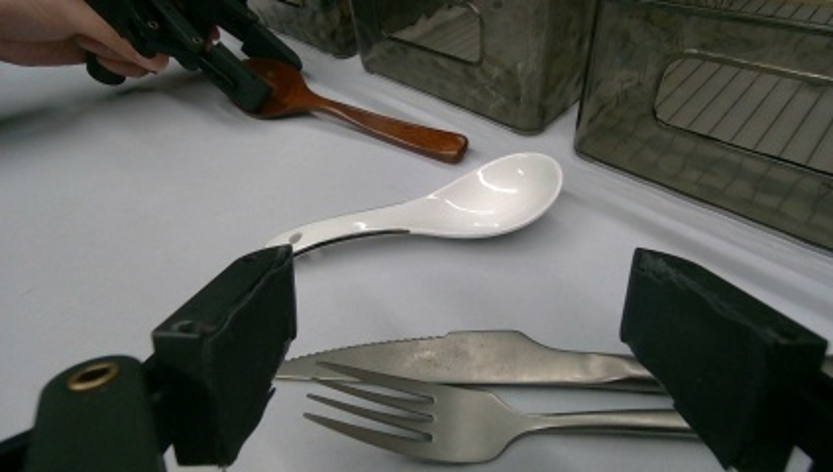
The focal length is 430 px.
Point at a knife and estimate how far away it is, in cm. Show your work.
Location: (464, 358)
Edge pixels: (468, 383), (470, 330)
Size in the image = √((470 − 468)² + (383 − 330)²) = 53 px
Actual size ≈ 1.9 cm
Distance = focal length × actual size / size in the image = 430 × 1.9 / 53 = 15.4 cm
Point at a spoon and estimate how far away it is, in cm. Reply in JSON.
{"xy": [293, 101], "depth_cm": 26.8}
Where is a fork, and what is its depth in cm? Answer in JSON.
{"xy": [464, 427], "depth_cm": 13.1}
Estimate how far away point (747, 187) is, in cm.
16.5
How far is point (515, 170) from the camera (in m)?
0.188
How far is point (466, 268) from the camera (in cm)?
17.5
